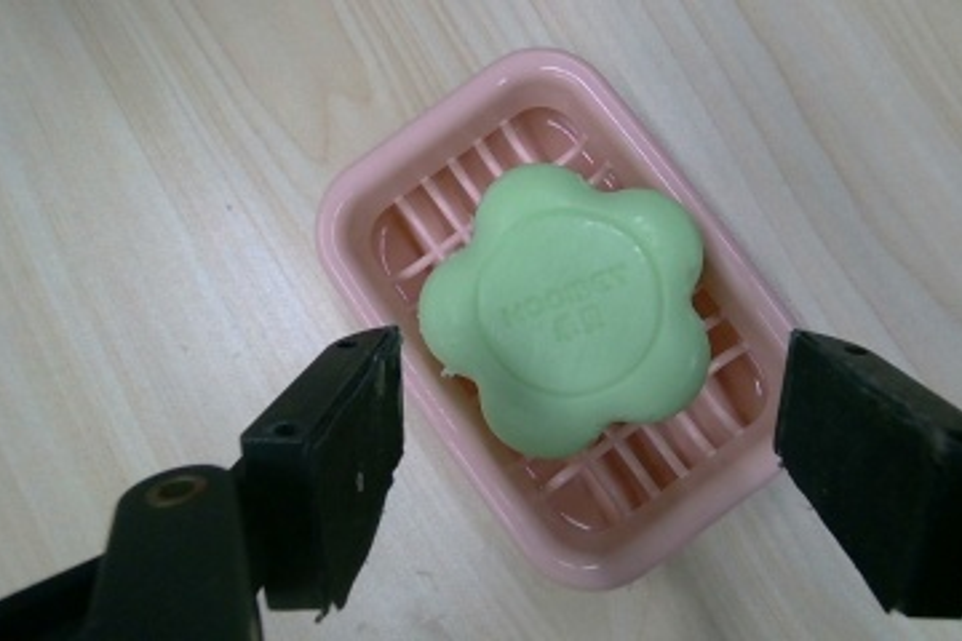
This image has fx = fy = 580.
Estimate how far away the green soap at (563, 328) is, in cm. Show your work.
Real span ≈ 6.1 cm
Edges: (553, 167), (572, 452)
Span in pixels = √((572 - 553)² + (452 - 167)²) = 286 px
Depth = focal length · real span / span in pixels = 580 · 6.1 / 286 = 12.4 cm
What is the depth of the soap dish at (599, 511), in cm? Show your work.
Real span ≈ 12.1 cm
Edges: (426, 115), (716, 518)
Span in pixels = √((716 - 426)² + (518 - 115)²) = 496 px
Depth = focal length · real span / span in pixels = 580 · 12.1 / 496 = 14.1 cm
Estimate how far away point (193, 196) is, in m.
0.18
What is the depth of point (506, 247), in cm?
12.2
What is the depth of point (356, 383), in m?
0.08
